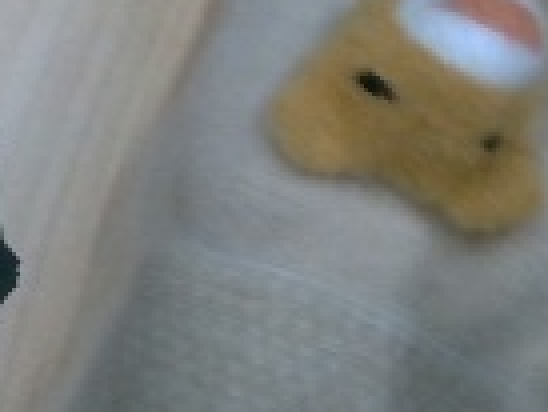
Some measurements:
The surface at (462, 118) appears at a camera distance of 12.2 cm.
In camera coordinates, the surface at (410, 350) has a depth of 13.0 cm.
The straight-line distance between the surface at (158, 338) and the surface at (410, 350) is 3.8 cm.
The distance between the camera and the surface at (334, 222) comes out to 13.1 cm.
Compared with the surface at (226, 206), the surface at (50, 282) is farther from the lens by 3.0 cm.
The distance between the lens and the surface at (194, 138) is 14.4 cm.
In camera coordinates, the surface at (158, 338) has a depth of 13.2 cm.
